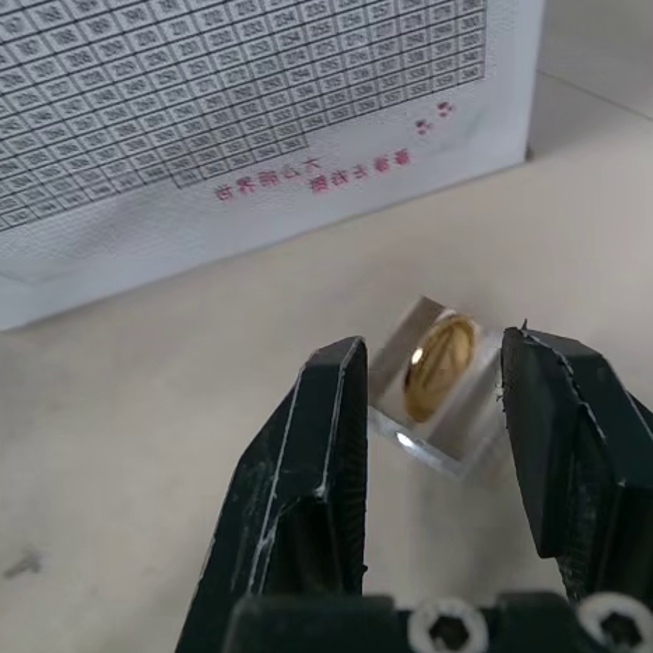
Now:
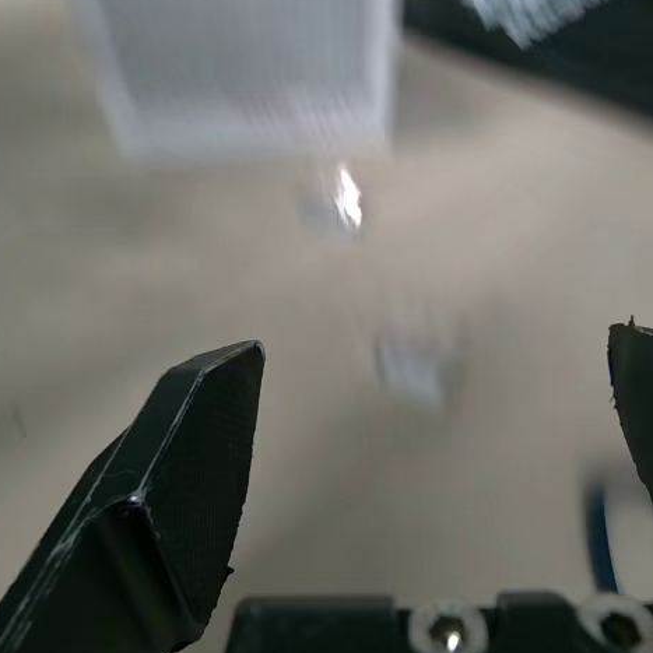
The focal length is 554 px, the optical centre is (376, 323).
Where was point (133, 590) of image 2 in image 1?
on the gripper
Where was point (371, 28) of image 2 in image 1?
out of view
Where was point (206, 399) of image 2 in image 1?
on the gripper
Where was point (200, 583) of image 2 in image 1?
on the gripper
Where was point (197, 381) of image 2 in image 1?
on the gripper
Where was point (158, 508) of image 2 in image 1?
on the gripper
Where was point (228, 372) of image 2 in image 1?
on the gripper
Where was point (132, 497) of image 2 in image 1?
on the gripper
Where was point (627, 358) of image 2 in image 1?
on the gripper
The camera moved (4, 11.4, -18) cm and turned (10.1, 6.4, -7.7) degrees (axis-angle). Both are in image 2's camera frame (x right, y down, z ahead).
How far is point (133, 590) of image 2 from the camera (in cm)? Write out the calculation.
In image 1: it moves with the camera, so can't triangulate
Depth by eye ≈ 6.2 cm
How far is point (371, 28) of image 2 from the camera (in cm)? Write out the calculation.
In image 1: out of view, so can't triangulate
Depth by eye ≈ 30.3 cm
